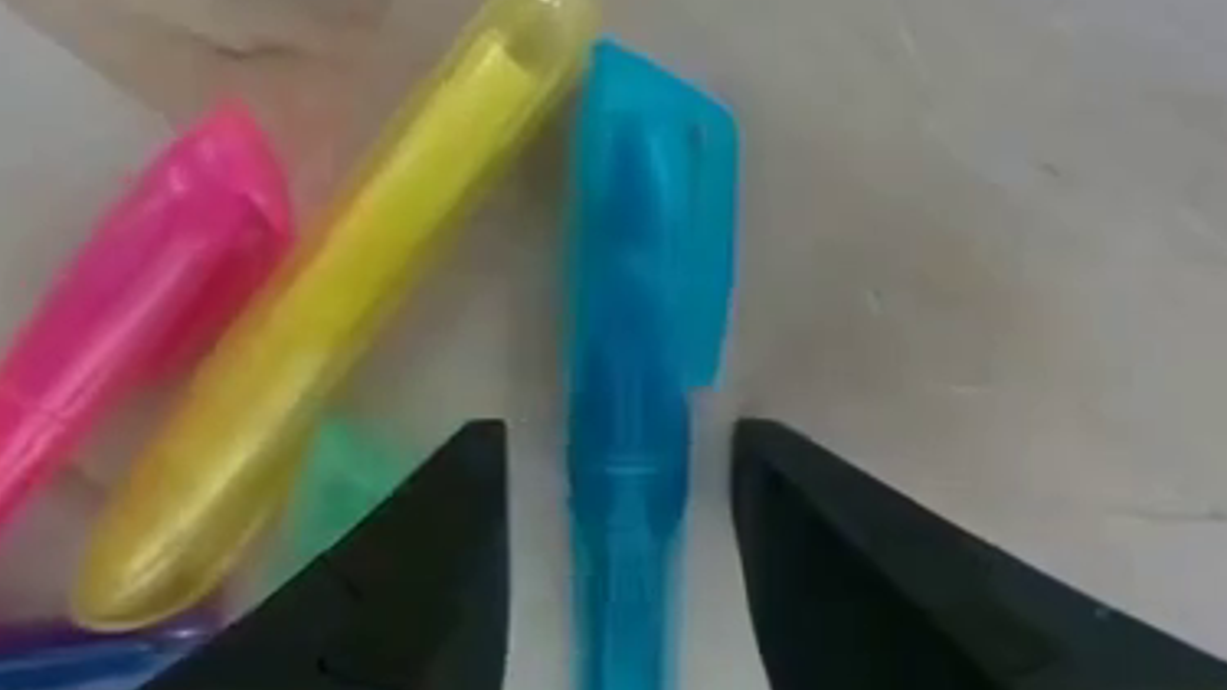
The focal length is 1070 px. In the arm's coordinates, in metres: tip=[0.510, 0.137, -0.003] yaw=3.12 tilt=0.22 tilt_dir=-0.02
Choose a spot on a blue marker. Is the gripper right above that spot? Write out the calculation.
Blue marker: pixel (633, 498)
Spot straight below the gripper: (648, 475)
Error right in the image ~ 0.000 m
Error up in the image ~ 0.002 m
Image right, in the arm's axes = (cos(yaw), sin(yaw)) = (cos(3.12), sin(3.12)) = (-1.000, 0.022)
Image up, in the arm's axes = (-sin(yaw), cos(yaw)) = (-0.022, -1.000)
Move = error right * image right + error up * image up = 0.000 * (-1.000, 0.022) + 0.002 * (-0.022, -1.000) = (0.000, -0.002) m
Target = tip + move = (0.510, 0.137) + (0.000, -0.002) = (0.510, 0.135) m
Length of the move = sqrt(0.000**2 + (-0.002)**2) = 0.002 m
Lined up (within 0.02 m)? 0.002 < 0.02, so yes
